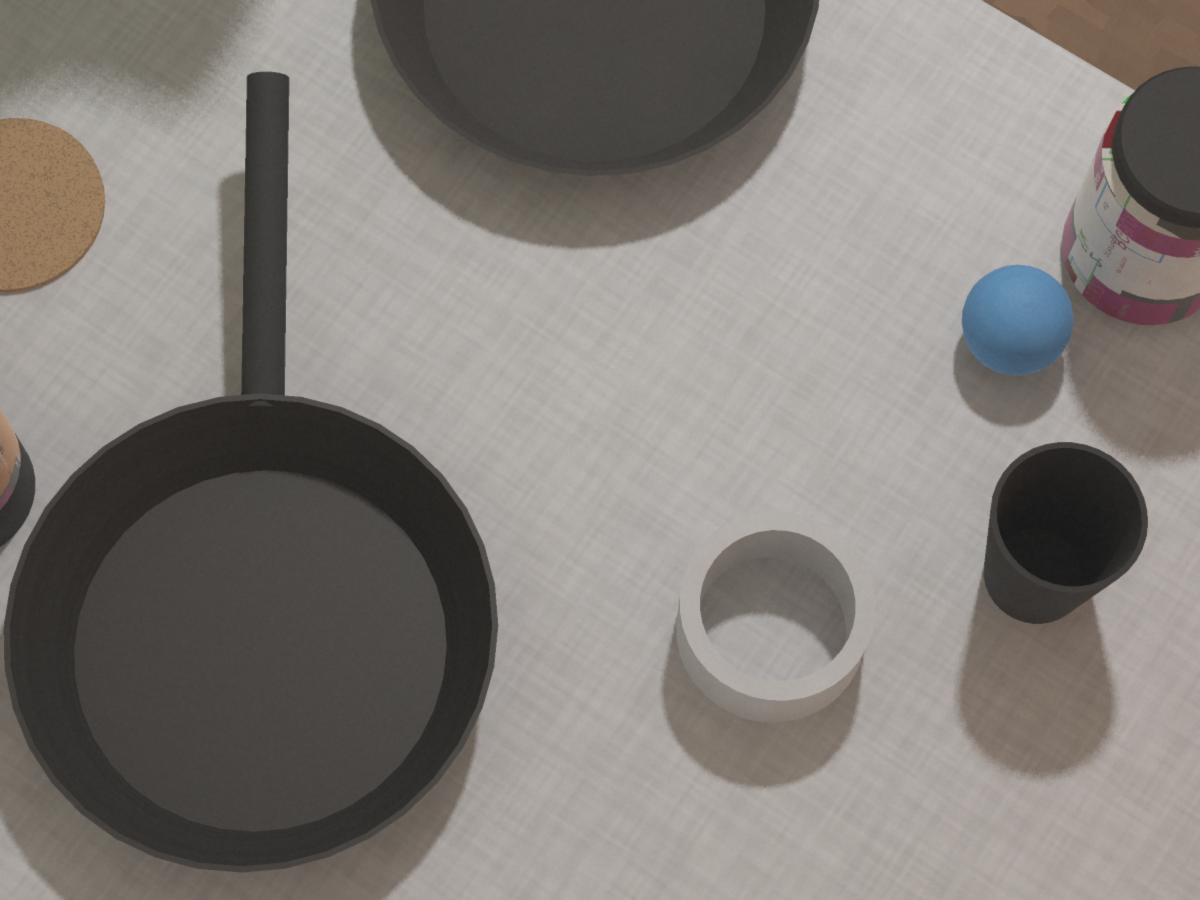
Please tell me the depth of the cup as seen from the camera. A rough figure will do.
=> It's about 1.3 metres away.
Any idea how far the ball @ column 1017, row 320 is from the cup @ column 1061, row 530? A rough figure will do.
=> Somewhere around 0.1 metres.
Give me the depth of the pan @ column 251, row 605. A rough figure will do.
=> Maybe 1.3 metres.
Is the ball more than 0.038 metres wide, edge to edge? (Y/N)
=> Y.
